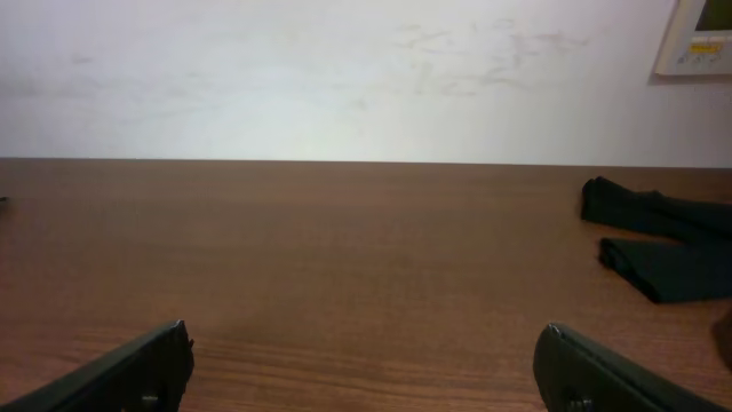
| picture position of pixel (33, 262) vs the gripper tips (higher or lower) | Higher. |
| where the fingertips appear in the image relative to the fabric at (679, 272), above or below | Below. |
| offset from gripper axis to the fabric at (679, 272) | Right: 0.305 m and down: 0.136 m. |
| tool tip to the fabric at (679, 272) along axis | 0.226 m. |
